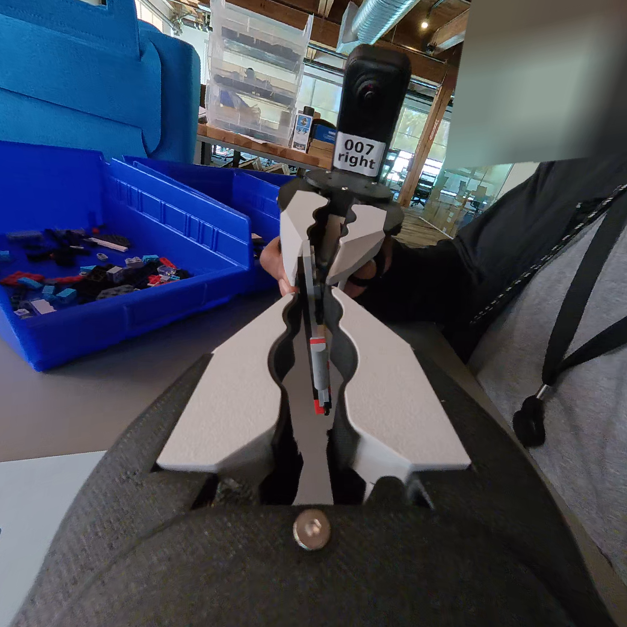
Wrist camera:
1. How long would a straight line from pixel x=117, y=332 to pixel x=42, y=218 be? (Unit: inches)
Approx. 11.3 in
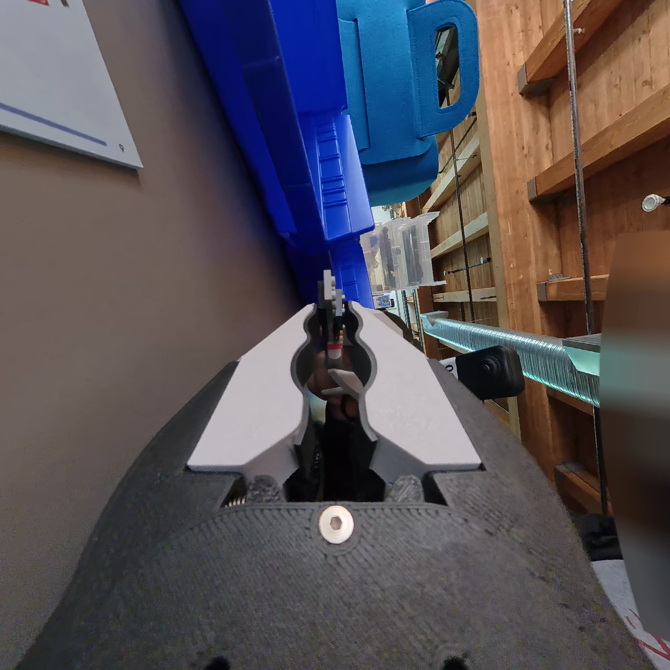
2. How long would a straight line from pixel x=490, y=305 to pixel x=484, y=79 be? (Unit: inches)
Approx. 122.5 in
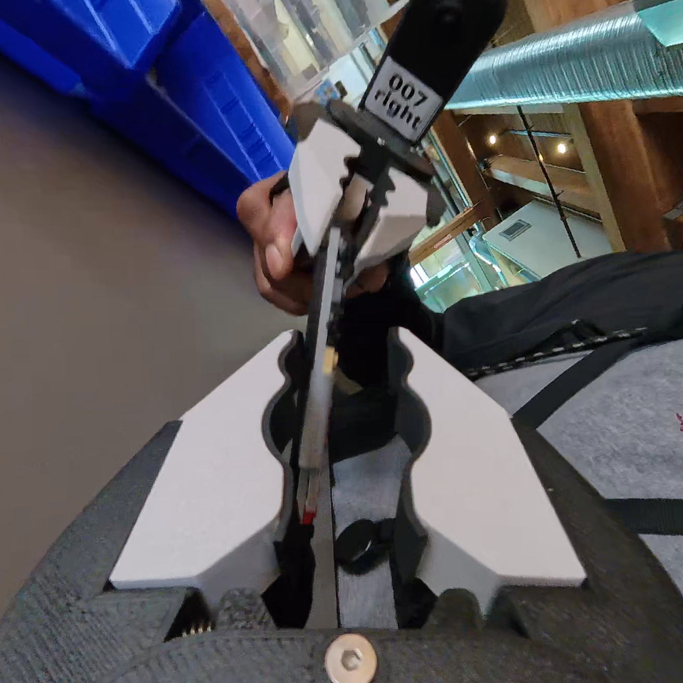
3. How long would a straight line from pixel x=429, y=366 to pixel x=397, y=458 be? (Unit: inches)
Approx. 7.9 in
